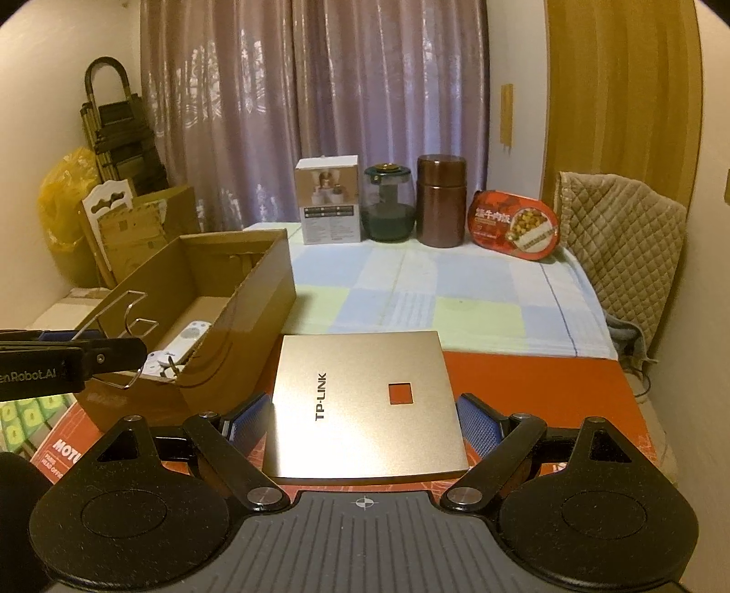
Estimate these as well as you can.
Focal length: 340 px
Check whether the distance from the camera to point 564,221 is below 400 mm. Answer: No.
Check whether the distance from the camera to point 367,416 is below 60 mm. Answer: No.
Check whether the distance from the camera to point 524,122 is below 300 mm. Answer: No.
